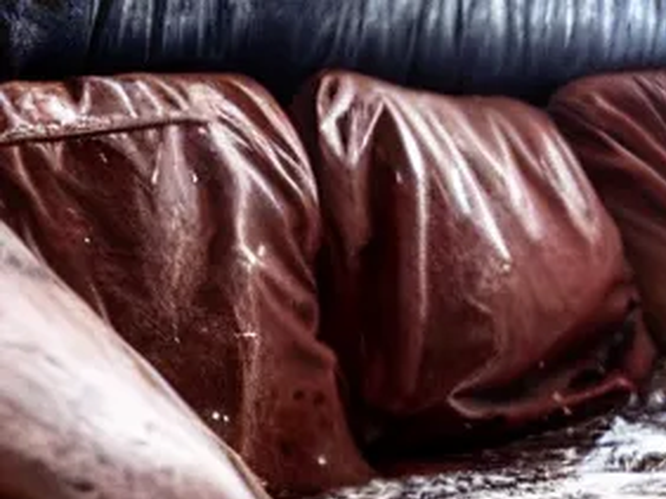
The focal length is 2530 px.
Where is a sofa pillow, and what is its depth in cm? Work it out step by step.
Location: (466, 268)
Endpoints: (353, 74), (551, 415)
Size in the image = sqrt((551 - 353)^2 + (415 - 74)^2) = 394 px
True size: about 55.0 cm
Depth = focal length * true size / size in the image = 2530 * 55.0 / 394 = 353.2 cm
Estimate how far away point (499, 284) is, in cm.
355.3
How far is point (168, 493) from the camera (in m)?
2.40
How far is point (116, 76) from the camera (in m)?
3.29
